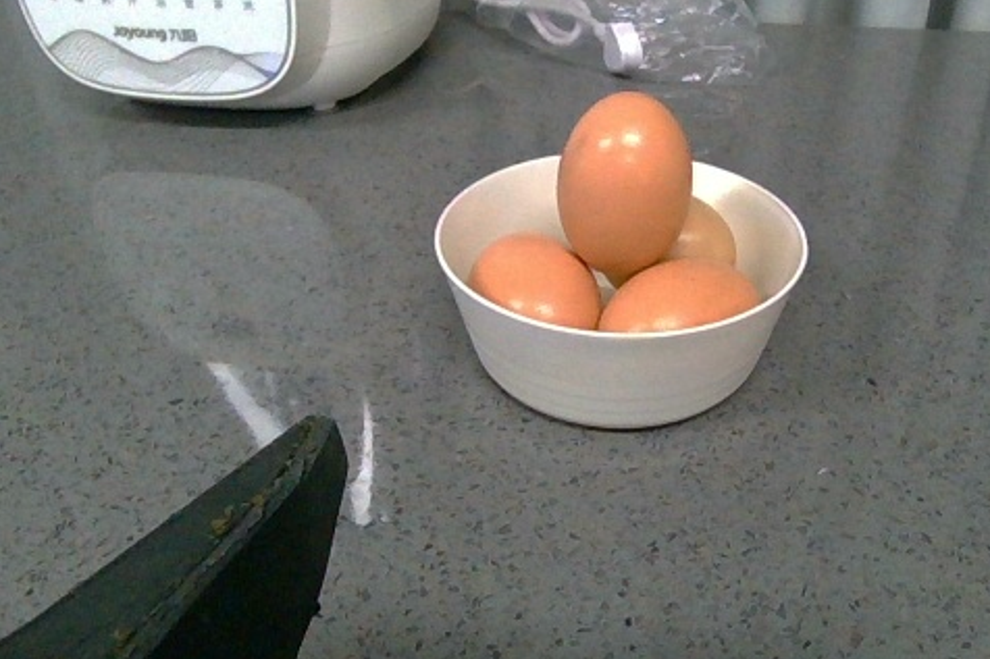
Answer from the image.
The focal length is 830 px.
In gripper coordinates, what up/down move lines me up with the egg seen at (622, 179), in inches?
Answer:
1.4 in down.
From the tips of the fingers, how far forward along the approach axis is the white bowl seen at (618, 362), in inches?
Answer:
4.3 in forward.
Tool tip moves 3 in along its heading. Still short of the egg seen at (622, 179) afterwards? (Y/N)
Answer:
Y
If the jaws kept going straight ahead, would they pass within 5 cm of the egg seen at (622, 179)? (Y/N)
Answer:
Y
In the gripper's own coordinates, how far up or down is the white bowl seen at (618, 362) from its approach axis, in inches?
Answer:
2.8 in down.
